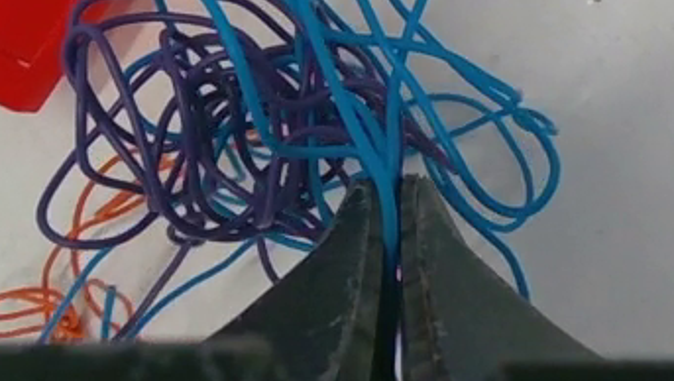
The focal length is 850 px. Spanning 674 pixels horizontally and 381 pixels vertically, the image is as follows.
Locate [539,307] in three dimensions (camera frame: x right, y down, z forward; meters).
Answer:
(0.051, 0.029, 0.218)

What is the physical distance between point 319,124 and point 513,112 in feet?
0.20

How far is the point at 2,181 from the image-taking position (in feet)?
0.98

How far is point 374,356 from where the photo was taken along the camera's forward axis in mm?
75

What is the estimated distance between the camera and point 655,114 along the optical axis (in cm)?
20.2

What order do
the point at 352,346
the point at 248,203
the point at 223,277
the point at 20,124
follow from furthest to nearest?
1. the point at 20,124
2. the point at 223,277
3. the point at 248,203
4. the point at 352,346

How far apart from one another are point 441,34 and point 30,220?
15.7 cm

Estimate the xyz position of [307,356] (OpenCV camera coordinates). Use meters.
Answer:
(-0.003, 0.014, 0.076)

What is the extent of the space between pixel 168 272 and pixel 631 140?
0.14 meters

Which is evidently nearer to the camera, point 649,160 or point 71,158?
point 649,160

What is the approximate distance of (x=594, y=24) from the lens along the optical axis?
8.14 inches

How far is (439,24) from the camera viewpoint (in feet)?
0.74

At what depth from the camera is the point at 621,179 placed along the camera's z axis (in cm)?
20.6

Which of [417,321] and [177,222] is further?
[177,222]

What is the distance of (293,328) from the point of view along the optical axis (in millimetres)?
84

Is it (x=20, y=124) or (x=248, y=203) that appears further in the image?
(x=20, y=124)

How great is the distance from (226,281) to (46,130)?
0.280 feet

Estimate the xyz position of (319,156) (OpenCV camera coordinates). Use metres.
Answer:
(-0.004, -0.008, 0.181)

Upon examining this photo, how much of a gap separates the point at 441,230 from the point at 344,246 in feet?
0.05

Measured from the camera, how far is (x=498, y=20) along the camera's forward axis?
21.8cm

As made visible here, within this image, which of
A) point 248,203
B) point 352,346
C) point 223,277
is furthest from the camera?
point 223,277

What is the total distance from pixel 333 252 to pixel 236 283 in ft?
0.52

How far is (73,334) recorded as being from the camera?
287 millimetres
